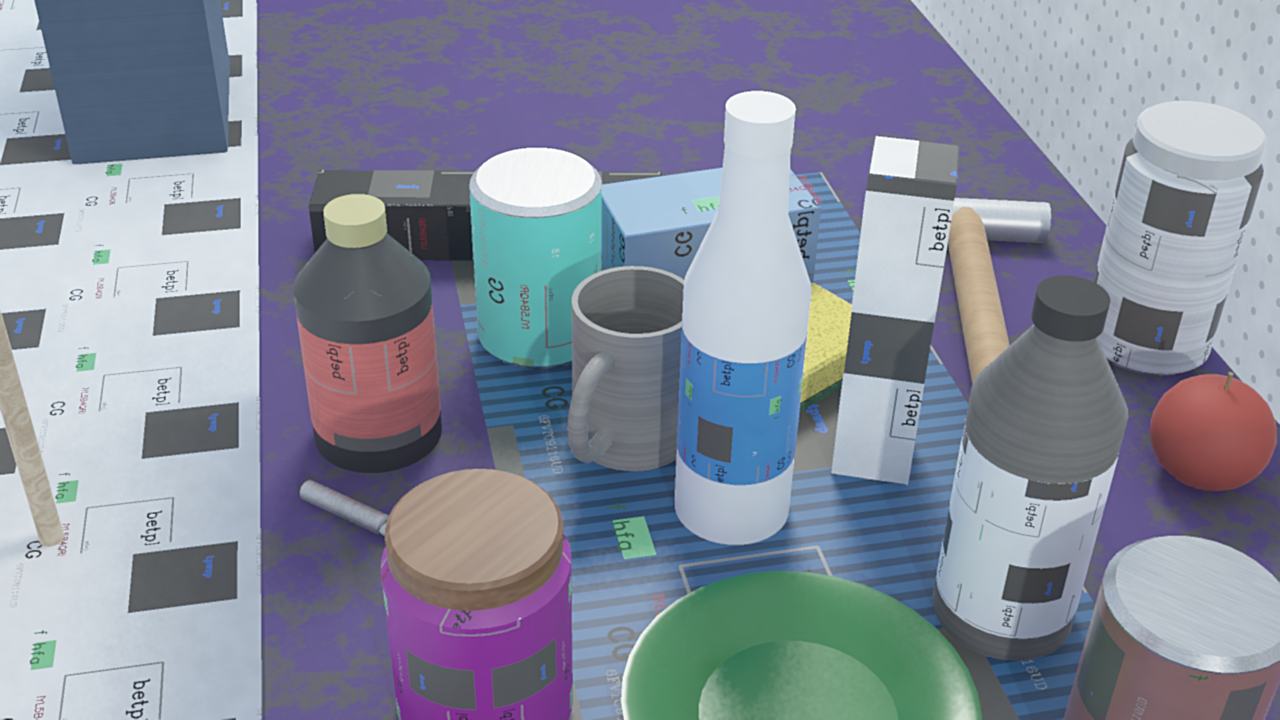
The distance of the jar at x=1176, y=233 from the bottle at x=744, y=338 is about 28.8 cm.
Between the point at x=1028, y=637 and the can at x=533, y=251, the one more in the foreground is the point at x=1028, y=637.
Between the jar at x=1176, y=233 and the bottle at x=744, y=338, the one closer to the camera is the bottle.
